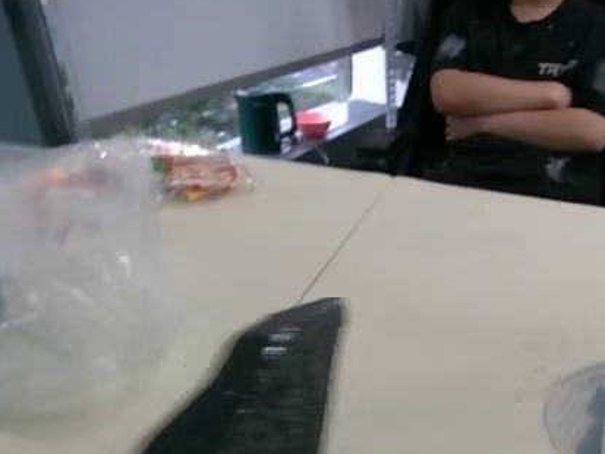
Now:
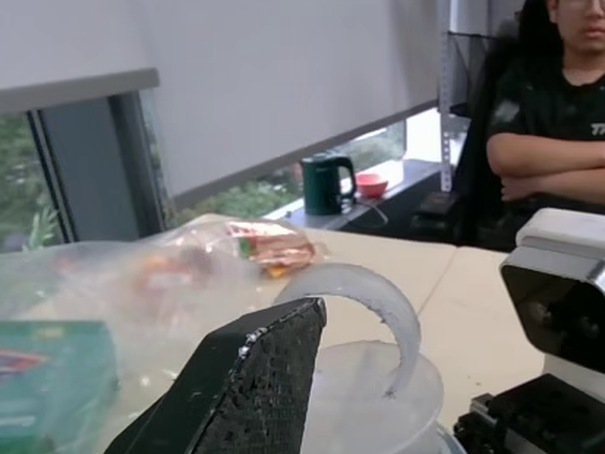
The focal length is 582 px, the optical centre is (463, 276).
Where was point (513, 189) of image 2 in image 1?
[457, 128]
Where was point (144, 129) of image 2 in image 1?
[49, 42]
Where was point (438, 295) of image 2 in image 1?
[369, 224]
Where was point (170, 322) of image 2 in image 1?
[64, 239]
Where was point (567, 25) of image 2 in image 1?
out of view
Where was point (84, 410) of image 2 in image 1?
out of view
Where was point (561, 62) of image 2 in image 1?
out of view
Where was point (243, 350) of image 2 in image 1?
on the gripper
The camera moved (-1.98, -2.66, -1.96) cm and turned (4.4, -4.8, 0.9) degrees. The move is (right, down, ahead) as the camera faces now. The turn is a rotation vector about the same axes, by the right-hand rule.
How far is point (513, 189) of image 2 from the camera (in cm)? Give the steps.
Same point in image 1: (457, 128)
Lens distortion: small
Corrected for the turn = (457, 128) rotated by (-4.4, 4.8, -0.9) degrees = (504, 174)
Parallax in y = 174 - 189 = -15 px
Pixels from centre = 174 - 276 = -102 px
Depth = (focal length * move down - pixels from centre * move ahead) / parallax = (582 * (-2.66) - (-102) * (-1.96)) / (-15) = (-1548.12 - 199.92) / (-15) = -1748.04 / (-15) = 116.5 cm
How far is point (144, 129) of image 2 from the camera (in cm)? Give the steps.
Same point in image 1: (49, 42)
Lens distortion: small
Corrected for the turn = (49, 42) rotated by (-4.4, 4.8, -0.9) degrees = (125, 109)
Parallax in y = 109 - 129 = -20 px
Pixels from centre = 109 - 276 = -167 px
Depth = (focal length * move down - pixels from centre * move ahead) / parallax = (582 * (-2.66) - (-167) * (-1.96)) / (-20) = (-1548.12 - 327.32) / (-20) = -1875.44 / (-20) = 93.8 cm
